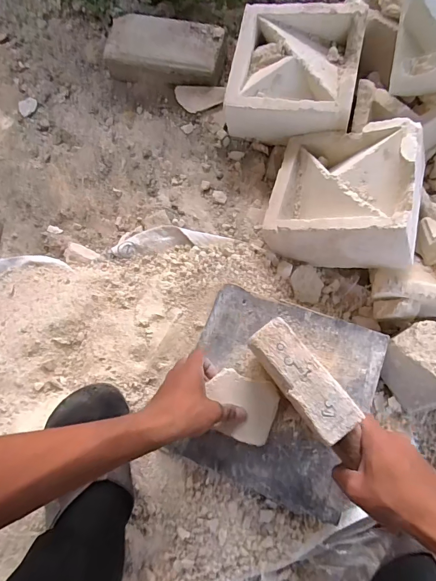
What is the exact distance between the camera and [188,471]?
0.504m

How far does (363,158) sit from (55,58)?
652mm

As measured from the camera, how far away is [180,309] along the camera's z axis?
0.561 m

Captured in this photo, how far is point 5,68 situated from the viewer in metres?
0.783

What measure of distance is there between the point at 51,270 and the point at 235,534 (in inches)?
18.80

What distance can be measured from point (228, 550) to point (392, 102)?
2.306 feet

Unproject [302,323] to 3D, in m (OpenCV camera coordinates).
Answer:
(0.119, 0.047, 0.540)

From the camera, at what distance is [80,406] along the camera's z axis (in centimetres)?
47.6

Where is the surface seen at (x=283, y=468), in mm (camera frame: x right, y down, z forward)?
(82, 225, 484)

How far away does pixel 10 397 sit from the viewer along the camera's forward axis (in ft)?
1.765

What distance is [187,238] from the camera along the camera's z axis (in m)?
0.622

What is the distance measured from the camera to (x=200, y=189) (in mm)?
672

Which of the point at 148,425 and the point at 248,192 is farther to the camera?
the point at 248,192

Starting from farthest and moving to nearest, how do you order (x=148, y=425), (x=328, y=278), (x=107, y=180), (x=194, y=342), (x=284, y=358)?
(x=107, y=180) > (x=328, y=278) > (x=194, y=342) > (x=284, y=358) > (x=148, y=425)

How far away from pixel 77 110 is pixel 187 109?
216 mm

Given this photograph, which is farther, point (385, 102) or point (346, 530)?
point (385, 102)

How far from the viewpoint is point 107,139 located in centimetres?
71.3

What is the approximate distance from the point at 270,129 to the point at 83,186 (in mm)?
345

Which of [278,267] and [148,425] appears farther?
[278,267]

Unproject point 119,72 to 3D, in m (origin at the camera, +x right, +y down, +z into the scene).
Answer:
(-0.187, -0.416, 0.731)

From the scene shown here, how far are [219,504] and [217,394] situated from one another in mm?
149

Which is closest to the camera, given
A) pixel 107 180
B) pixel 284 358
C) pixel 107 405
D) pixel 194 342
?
pixel 284 358

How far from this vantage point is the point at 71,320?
57.1 centimetres
